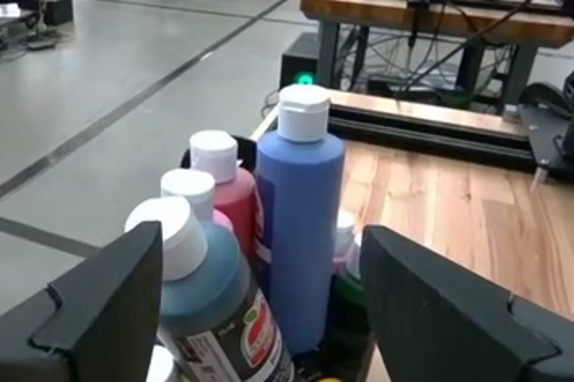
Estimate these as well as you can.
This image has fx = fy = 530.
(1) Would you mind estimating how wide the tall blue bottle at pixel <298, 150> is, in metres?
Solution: About 0.044 metres.
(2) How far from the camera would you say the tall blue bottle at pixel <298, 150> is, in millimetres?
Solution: About 283 millimetres.
